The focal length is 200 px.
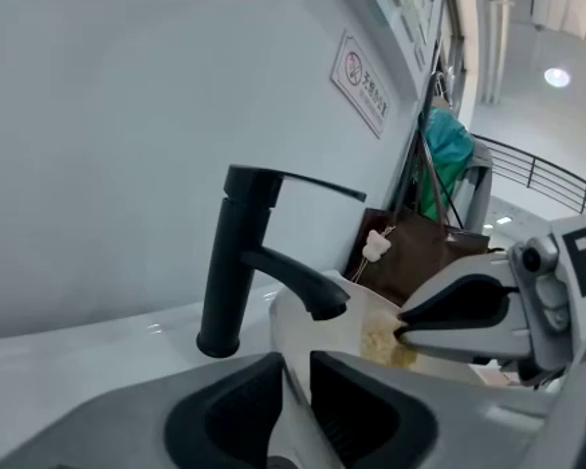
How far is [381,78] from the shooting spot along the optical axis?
0.399m

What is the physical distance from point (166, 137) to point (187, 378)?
204 mm

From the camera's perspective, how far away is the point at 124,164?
0.494 ft

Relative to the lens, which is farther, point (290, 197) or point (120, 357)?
point (290, 197)

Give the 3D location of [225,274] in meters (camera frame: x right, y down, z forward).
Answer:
(-0.052, 0.030, 0.150)

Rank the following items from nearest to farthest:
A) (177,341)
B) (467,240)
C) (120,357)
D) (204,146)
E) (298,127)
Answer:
(120,357), (177,341), (204,146), (298,127), (467,240)

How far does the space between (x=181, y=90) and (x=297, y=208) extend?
0.238 meters

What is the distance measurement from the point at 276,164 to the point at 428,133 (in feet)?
2.008

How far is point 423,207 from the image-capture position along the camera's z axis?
547 millimetres

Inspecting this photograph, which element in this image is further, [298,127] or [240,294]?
[298,127]

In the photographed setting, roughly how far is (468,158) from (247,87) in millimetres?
781

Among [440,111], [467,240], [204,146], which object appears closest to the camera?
[204,146]

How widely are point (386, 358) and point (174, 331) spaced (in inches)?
8.10

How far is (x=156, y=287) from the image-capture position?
0.208 metres

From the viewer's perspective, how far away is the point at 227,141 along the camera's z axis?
0.221 m

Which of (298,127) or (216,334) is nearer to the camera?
(216,334)

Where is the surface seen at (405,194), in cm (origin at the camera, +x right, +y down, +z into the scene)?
(33.4, -12.3, 55.8)

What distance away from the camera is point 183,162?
0.193 m

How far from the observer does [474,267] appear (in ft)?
0.448

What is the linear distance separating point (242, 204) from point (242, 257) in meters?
0.039

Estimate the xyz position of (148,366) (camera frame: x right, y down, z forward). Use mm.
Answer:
(-128, 113, 133)

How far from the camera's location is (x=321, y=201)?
0.394m

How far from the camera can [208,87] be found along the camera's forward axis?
18.1cm
